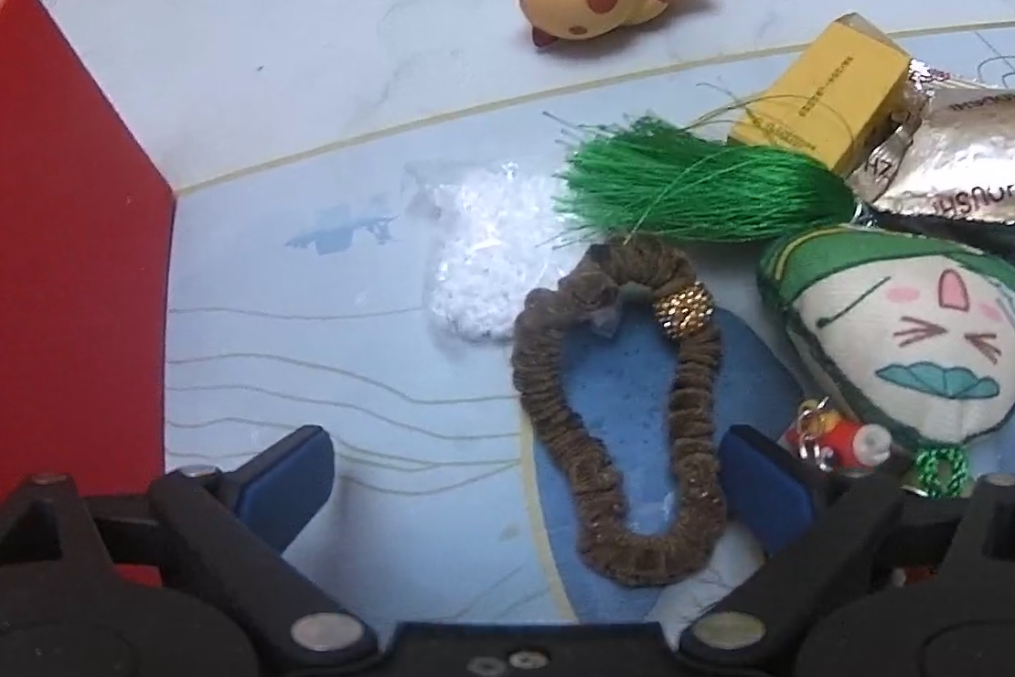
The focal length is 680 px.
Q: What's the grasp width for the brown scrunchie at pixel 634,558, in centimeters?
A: Best guess: 4.2 cm.
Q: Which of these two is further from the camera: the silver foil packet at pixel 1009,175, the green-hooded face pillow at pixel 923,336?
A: The silver foil packet, it's more distant.
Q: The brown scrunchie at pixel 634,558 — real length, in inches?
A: Best guess, 3.1 in.
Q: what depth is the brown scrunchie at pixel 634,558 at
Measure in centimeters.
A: Roughly 14.2 cm.
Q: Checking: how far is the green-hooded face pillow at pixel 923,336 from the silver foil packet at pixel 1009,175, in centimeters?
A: Around 6.8 cm, point to point.
